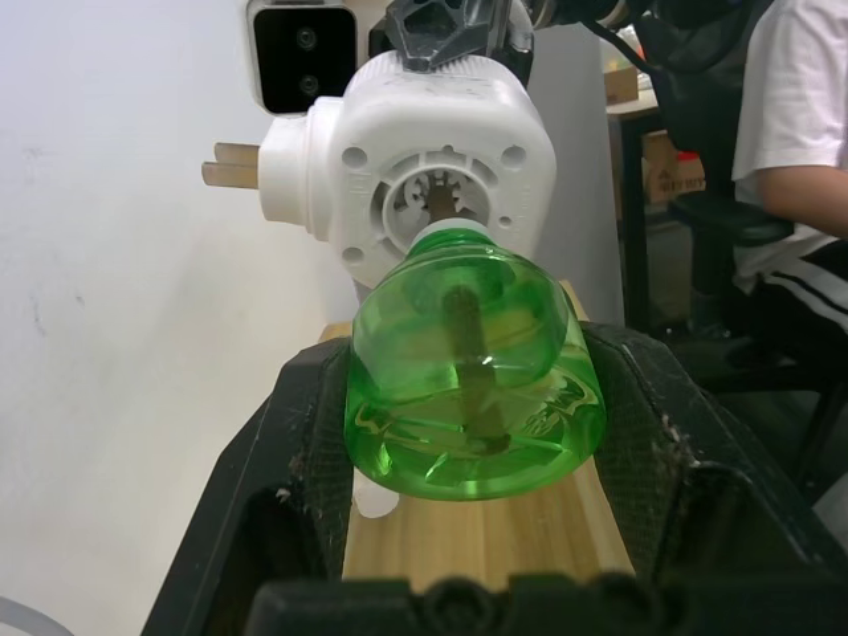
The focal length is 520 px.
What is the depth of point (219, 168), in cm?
14.2
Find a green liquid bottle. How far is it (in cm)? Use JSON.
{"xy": [475, 403], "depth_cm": 8.3}
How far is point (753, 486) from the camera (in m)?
0.061
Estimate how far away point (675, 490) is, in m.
0.063
